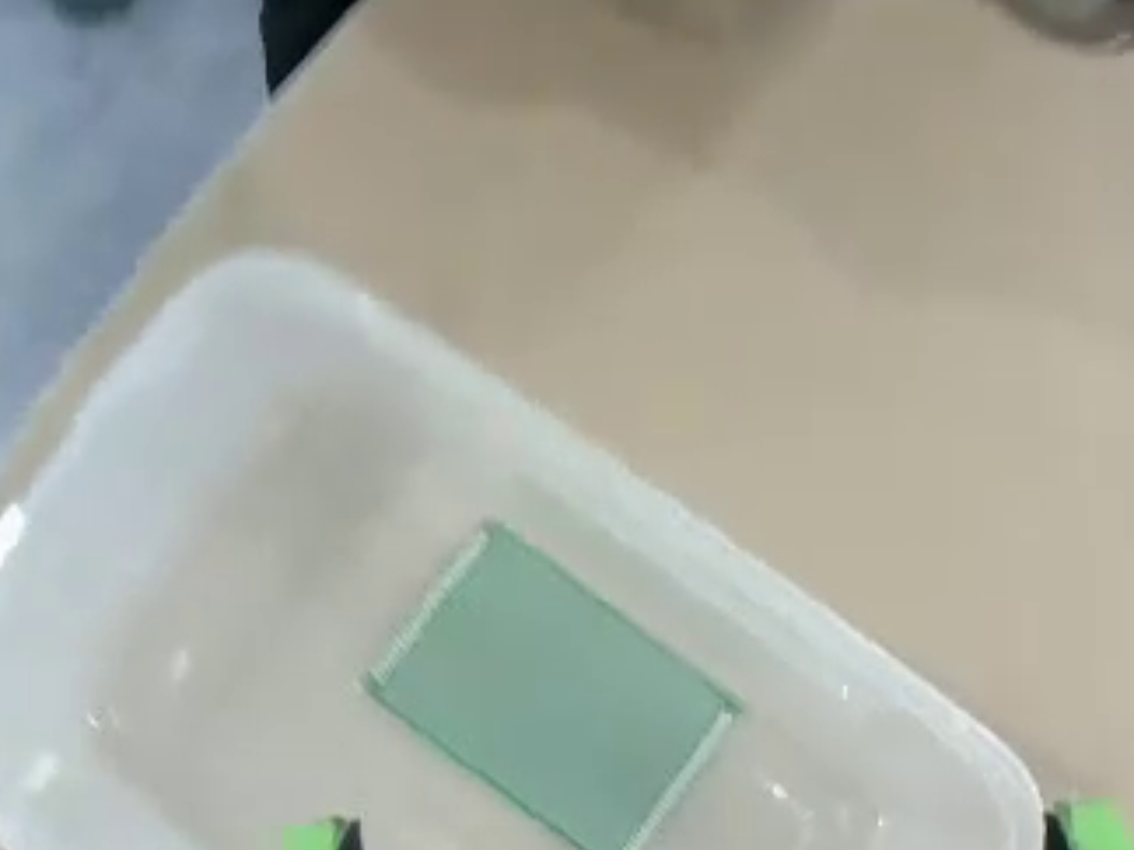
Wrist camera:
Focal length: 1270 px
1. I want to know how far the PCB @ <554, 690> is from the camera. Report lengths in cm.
46.2
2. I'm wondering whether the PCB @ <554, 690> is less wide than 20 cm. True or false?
true
